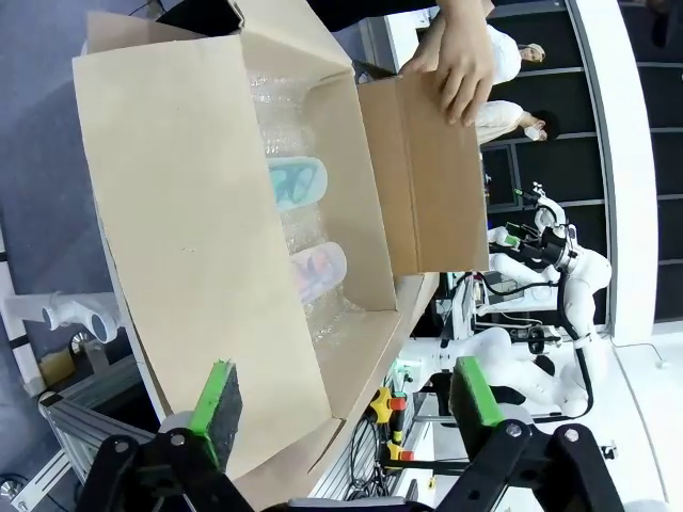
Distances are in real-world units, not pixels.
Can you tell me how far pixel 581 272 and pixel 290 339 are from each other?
95.7 cm

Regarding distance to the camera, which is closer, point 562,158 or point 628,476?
point 628,476

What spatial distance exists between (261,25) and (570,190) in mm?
5071

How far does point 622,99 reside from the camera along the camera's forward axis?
341.1cm

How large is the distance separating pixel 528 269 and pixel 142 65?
2413 millimetres

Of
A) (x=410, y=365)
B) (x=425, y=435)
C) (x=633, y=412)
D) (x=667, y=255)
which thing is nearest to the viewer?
(x=410, y=365)

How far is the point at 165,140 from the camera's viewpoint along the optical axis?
0.234m

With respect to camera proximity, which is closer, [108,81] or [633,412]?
[108,81]

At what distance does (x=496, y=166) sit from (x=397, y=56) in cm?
399.1

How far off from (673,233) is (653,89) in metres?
1.849

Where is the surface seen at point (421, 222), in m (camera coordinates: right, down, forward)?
(0.125, -0.062, 0.594)

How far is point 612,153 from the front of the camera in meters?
3.687

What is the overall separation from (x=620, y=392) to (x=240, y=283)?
15.639 ft

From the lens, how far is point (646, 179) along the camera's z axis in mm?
3567

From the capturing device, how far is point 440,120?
540 mm

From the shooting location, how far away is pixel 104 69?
19.7cm

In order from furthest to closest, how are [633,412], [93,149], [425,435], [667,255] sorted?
1. [667,255]
2. [633,412]
3. [425,435]
4. [93,149]

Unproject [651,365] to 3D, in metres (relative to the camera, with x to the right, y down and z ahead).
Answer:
(3.845, 1.283, 3.561)

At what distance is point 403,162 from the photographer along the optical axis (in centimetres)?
57.9

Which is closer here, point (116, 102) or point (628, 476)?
point (116, 102)

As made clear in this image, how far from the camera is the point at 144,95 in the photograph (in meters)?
0.221

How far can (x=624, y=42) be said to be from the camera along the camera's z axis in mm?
3131

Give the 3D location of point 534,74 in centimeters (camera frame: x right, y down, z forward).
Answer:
(241.8, -235.1, 403.2)
